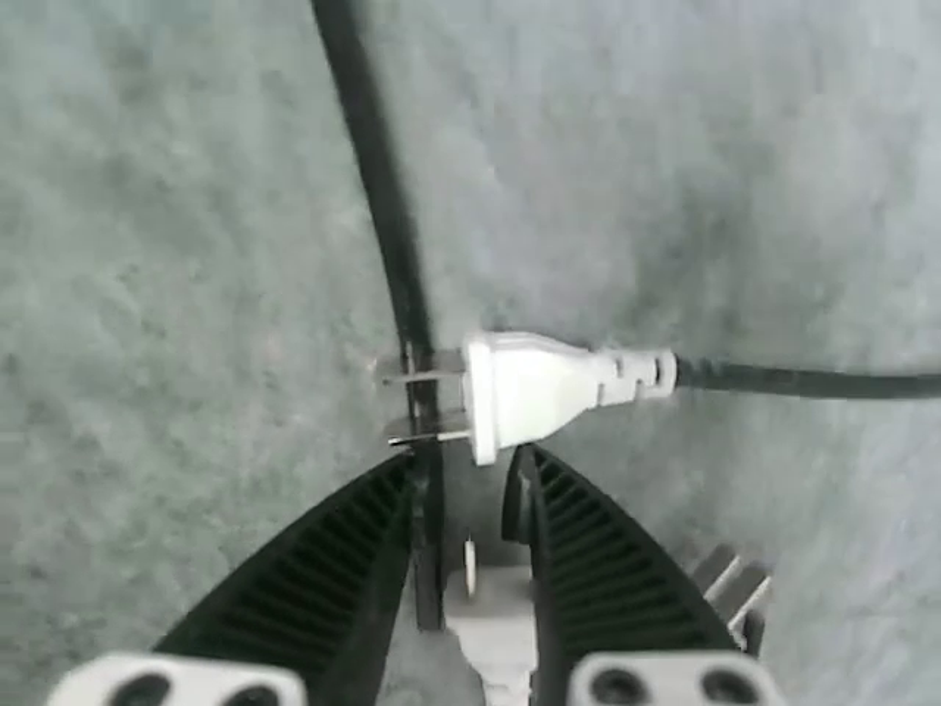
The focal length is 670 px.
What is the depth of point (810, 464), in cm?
15.5
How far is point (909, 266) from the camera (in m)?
0.14
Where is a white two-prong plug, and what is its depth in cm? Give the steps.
Pixel: (527, 383)
Edge pixels: (510, 333), (543, 437)
Span in the image = sqrt((543 - 510)^2 + (437 - 333)^2) = 109 px
True span ≈ 2.0 cm
Depth = focal length * true span / span in the image = 670 * 2.0 / 109 = 12.3 cm
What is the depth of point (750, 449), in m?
0.15
